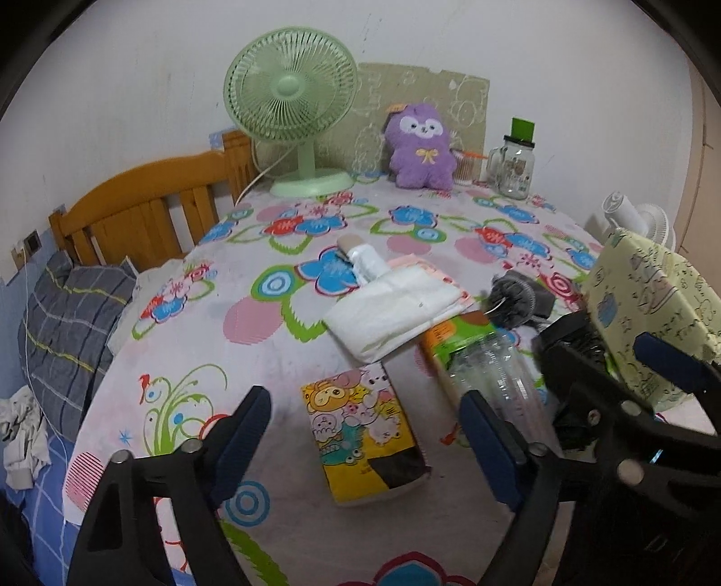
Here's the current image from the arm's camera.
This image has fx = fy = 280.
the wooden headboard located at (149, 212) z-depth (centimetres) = 58.0
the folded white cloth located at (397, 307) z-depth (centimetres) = 18.0
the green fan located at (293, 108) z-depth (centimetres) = 32.8
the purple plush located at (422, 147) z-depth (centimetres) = 46.3
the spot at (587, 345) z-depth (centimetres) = 14.5
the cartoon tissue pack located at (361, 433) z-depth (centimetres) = 13.0
